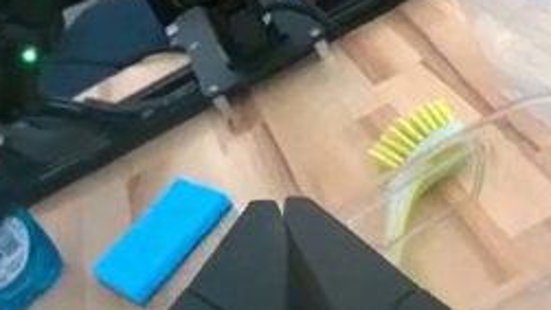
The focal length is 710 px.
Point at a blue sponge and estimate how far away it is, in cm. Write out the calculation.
Pixel: (154, 247)
Endpoints: (115, 288), (207, 188)
Apparent size = √((207 − 115)² + (288 − 188)²) = 136 px
Actual size ≈ 10.3 cm
Depth = focal length × actual size ÷ apparent size = 710 × 10.3 ÷ 136 = 53.8 cm
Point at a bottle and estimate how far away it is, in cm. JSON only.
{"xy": [3, 260], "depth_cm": 54.8}
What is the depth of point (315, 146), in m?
0.560
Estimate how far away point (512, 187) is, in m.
0.433
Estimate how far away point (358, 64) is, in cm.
62.2
